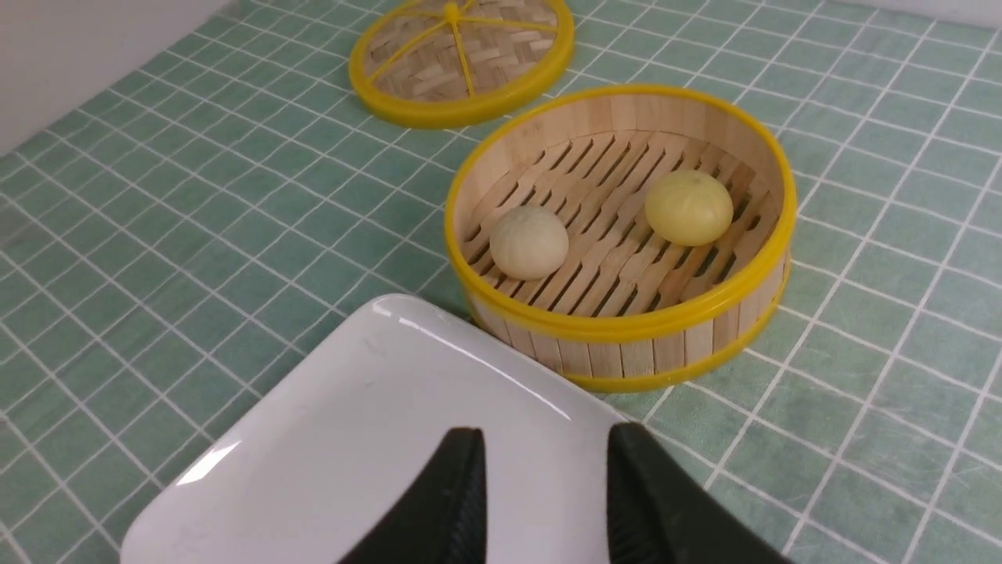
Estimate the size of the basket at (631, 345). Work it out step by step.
True size ~ 20.6 cm
Opposite edges: (449, 258), (794, 219)
Size in pixels = sqrt((794 - 449)**2 + (258 - 219)**2) = 347 px
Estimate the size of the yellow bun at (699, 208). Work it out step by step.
True size ~ 5.5 cm
Opposite edges: (645, 203), (733, 212)
Size in pixels = sqrt((733 - 645)**2 + (212 - 203)**2) = 88 px
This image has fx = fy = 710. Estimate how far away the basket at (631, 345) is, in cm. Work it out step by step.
Depth = focal length * true size / size in pixels = 710 * 20.6 / 347 = 42.1 cm
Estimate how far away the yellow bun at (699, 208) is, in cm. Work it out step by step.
Depth = focal length * true size / size in pixels = 710 * 5.5 / 88 = 44.4 cm
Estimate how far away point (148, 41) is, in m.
0.866
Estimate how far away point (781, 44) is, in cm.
62.9
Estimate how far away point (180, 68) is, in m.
0.834
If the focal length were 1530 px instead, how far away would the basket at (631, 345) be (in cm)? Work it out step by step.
Depth = focal length * true size / size in pixels = 1530 * 20.6 / 347 = 90.8 cm
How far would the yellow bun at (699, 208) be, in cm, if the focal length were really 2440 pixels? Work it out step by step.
Depth = focal length * true size / size in pixels = 2440 * 5.5 / 88 = 152.5 cm
